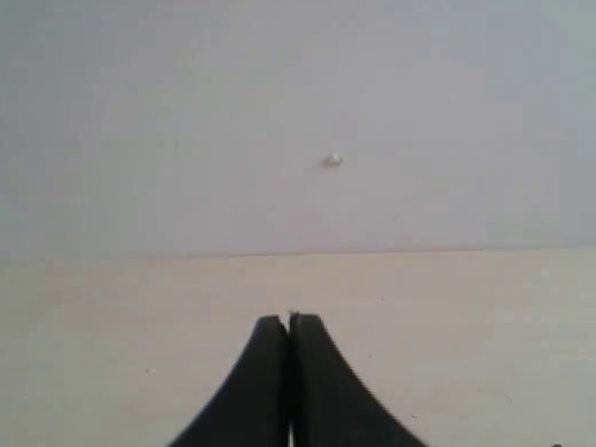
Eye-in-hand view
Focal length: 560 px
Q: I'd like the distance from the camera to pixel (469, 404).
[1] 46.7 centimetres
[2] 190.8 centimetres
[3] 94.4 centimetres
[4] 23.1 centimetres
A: [1]
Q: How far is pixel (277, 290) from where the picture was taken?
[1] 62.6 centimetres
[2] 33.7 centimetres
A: [1]
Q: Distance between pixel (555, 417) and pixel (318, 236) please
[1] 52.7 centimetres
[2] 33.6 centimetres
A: [2]
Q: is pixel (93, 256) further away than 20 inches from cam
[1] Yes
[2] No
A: [1]
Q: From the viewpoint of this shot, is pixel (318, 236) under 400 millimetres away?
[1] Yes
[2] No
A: [2]
